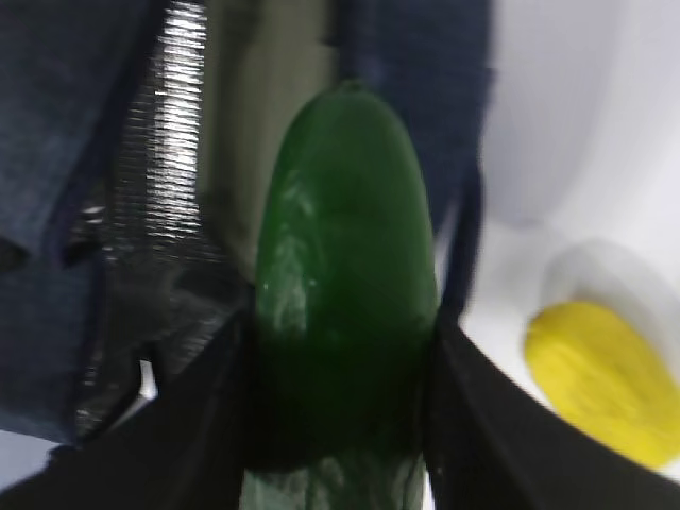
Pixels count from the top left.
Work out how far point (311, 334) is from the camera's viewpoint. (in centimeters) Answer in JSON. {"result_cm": 9.3}
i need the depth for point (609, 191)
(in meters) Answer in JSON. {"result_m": 0.217}
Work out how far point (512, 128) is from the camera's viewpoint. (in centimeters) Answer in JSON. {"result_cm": 23.4}
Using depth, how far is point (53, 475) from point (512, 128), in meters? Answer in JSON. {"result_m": 0.218}
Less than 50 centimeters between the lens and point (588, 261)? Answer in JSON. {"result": true}
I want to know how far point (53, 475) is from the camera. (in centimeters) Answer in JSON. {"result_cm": 6.4}
